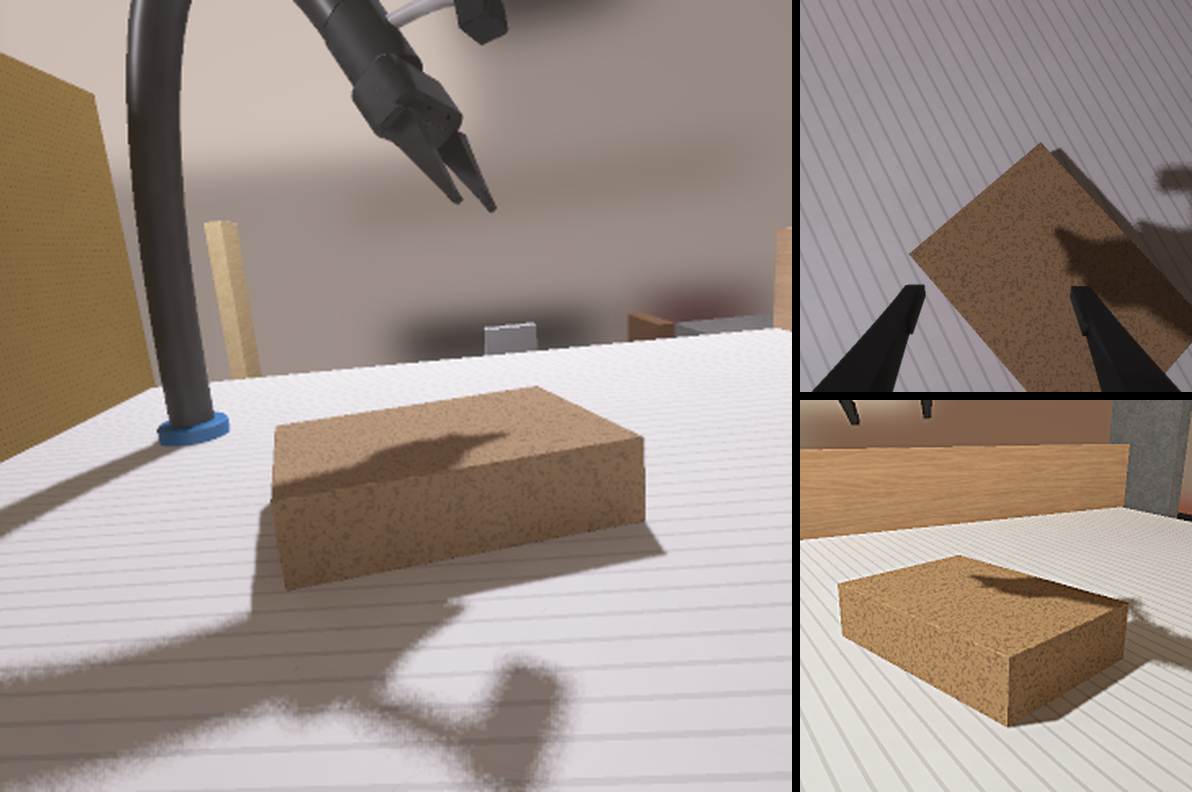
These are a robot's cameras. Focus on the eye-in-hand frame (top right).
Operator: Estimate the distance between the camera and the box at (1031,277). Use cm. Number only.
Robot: 29.1
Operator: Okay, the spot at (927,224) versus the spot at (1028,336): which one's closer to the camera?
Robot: spot at (1028,336)
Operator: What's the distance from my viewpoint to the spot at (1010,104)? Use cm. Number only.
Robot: 40.1
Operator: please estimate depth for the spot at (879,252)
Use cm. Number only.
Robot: 34.3
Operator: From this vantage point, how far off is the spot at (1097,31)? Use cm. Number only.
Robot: 43.8
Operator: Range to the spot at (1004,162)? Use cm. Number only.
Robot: 38.2
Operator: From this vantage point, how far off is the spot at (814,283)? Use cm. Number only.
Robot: 32.9
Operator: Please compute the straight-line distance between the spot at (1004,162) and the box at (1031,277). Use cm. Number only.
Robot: 15.4
